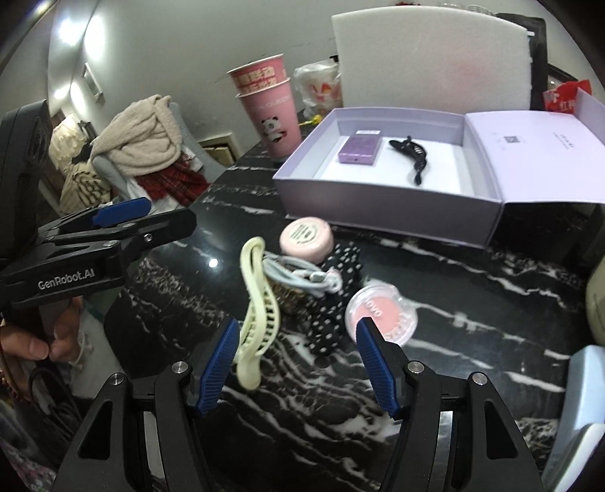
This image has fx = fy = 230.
<question>Does the black hair clip at (412, 155) fall at a range of less than 25 in from the camera? (yes/no)</question>
<answer>Yes.</answer>
<question>Tell me the distance between the camera and the purple carton at (360, 150). In inches, please. No need to be exact.</question>
<answer>Approx. 11 in.</answer>
<question>What is the distance between the camera and the open lilac box at (378, 212) in inches? No need to be exact.</question>
<answer>Approx. 8 in.</answer>
<question>distance the pink round tin at (307, 235) and the cream hair clip at (257, 314)
In inches, please. No need to be exact.</question>
<answer>Approx. 4 in.</answer>
<question>The polka-dot scrunchie at (333, 299) is how far from the camera in inches? No need to be exact.</question>
<answer>Approx. 7 in.</answer>
<question>Tell me the depth offset from point (221, 393) to point (132, 284). In inches, please. No need to be exact.</question>
<answer>Approx. 5 in.</answer>
<question>Find the depth of the cream hair clip at (257, 314). In inches, please. No need to be exact.</question>
<answer>Approx. 6 in.</answer>
